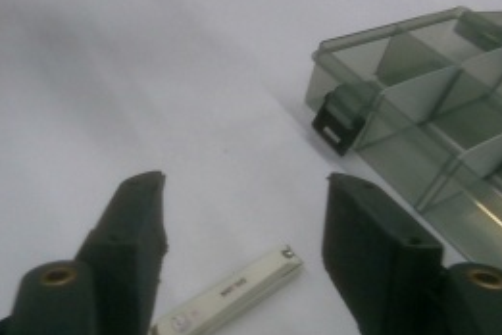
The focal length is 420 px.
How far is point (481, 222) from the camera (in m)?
0.179
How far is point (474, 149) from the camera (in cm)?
18.4
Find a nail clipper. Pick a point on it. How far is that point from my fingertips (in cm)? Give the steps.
Where the fingertips would meet: pixel (240, 199), depth ≈ 11.2 cm
Nail clipper: pixel (224, 303), depth ≈ 16.3 cm
Ahead = object depth - fingertip depth = 16.3 - 11.2 = 5.1 cm
Right of the fingertips ≈ -0.2 cm
Down from the fingertips ≈ 4.4 cm
Total distance = √(ahead² + right² + down²) = √(5.1² + (-0.2)² + 4.4²) = 6.7 cm
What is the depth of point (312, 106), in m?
0.256
